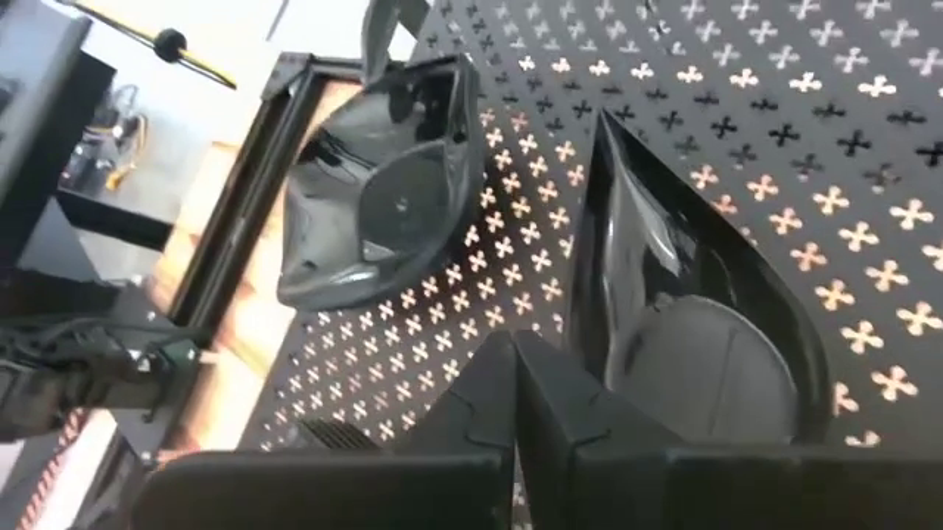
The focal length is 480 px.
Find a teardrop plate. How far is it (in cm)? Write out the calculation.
Pixel: (707, 339)
Edges: (582, 224), (812, 437)
Apparent size = sqrt((812 - 582)^2 + (437 - 224)^2) = 313 px
Real size: about 7.1 cm
Distance = focal length * real size / apparent size = 480 * 7.1 / 313 = 10.9 cm
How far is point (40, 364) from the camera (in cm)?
39.2
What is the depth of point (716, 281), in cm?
11.2
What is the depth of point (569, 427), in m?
0.07
